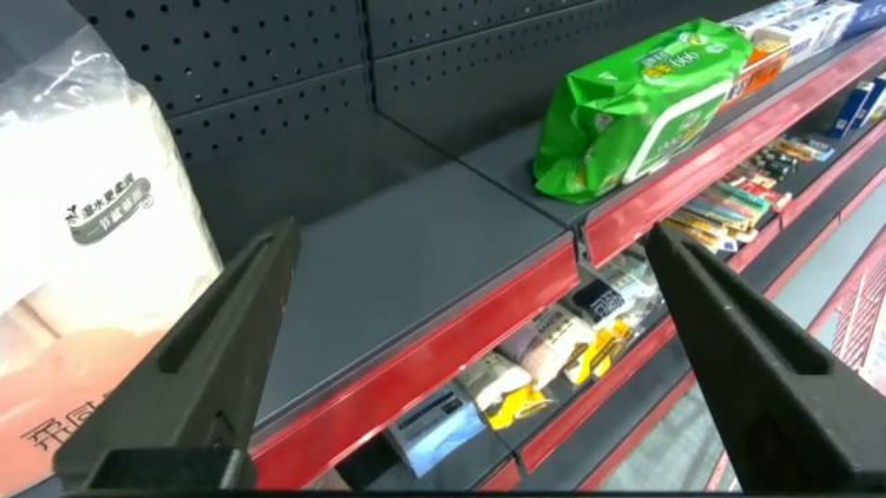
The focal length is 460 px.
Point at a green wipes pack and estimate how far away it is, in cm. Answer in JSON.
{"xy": [644, 96], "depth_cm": 32.2}
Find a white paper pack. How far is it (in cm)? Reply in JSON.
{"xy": [83, 263], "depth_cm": 20.4}
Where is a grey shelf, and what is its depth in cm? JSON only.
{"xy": [388, 263], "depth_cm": 34.9}
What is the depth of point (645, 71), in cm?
35.4
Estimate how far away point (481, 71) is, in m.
0.632
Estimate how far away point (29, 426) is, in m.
0.230
